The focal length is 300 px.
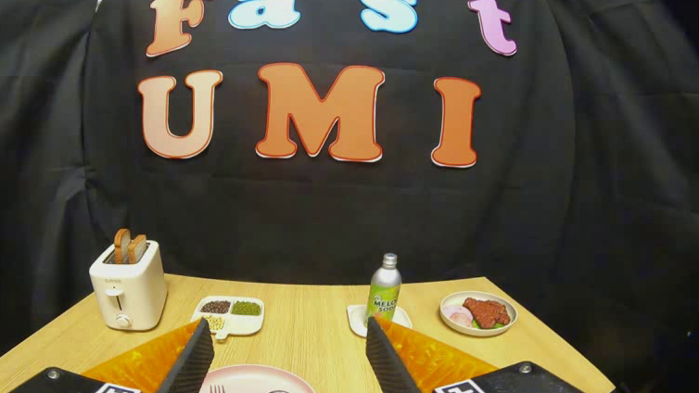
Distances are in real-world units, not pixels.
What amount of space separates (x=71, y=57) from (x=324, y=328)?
1.277m

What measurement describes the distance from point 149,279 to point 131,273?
0.059m

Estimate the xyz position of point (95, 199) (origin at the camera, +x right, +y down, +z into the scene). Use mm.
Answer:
(-853, 10, 767)

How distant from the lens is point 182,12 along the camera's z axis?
0.688 meters

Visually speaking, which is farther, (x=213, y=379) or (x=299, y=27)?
(x=299, y=27)

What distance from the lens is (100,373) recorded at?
0.201ft

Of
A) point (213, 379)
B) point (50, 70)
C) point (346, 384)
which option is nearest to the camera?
point (213, 379)

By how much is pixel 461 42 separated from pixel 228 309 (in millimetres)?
1059

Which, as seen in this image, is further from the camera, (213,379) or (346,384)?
(346,384)

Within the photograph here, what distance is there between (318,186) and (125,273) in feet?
1.811

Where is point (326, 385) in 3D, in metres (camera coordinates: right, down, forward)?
(-0.019, 0.351, 0.405)

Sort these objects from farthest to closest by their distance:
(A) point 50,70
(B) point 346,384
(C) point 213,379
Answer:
1. (A) point 50,70
2. (B) point 346,384
3. (C) point 213,379

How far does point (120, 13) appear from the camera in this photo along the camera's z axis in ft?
2.136

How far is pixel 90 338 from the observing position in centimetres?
36.7

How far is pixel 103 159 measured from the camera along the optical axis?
757 mm

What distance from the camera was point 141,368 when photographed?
0.247ft

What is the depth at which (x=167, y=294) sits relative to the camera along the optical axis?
0.625 meters

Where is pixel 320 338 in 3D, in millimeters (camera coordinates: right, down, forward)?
(-46, 327, 547)

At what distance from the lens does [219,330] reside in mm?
501

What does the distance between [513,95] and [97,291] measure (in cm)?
123.9

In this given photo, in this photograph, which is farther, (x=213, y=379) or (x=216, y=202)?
(x=216, y=202)

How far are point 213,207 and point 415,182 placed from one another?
0.591 meters

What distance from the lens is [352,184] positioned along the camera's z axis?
0.841m
